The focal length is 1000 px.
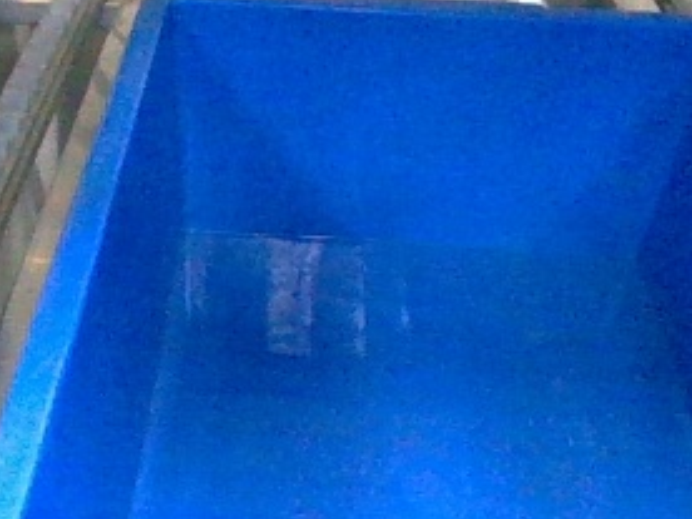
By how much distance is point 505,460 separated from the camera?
0.571 m

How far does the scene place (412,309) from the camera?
0.673m

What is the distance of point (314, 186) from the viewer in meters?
0.704

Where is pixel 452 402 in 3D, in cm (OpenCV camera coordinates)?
(6.2, 8.6, 60.6)

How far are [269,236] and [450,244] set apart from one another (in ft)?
0.420

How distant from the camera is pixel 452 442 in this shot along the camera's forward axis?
57.8 cm

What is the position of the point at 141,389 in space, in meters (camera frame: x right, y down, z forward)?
(-0.114, 0.073, 0.545)

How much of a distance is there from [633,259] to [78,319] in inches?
18.10

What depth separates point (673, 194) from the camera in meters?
0.689

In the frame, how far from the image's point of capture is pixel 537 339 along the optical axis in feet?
2.168

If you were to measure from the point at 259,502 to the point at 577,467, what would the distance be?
181 mm

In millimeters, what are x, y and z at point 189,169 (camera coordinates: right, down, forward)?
(-110, -62, 698)

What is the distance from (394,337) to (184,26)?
24.2 cm

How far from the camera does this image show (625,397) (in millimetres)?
624

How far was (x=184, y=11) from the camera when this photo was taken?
64.7 cm

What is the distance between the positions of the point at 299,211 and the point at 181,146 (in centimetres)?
9.5

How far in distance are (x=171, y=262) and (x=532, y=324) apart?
0.786 feet

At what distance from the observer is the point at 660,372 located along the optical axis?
2.116ft
